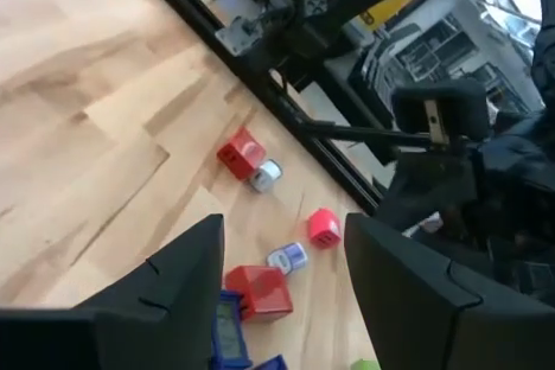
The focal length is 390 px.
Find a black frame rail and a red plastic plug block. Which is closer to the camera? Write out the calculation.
Black frame rail: pixel (285, 104), depth ≈ 66.7 cm
Red plastic plug block: pixel (324, 225), depth ≈ 50.8 cm
Compare the depths: 50.8 < 66.7
Closer: red plastic plug block
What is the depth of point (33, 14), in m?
0.376
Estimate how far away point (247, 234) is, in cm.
42.4
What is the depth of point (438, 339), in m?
0.064
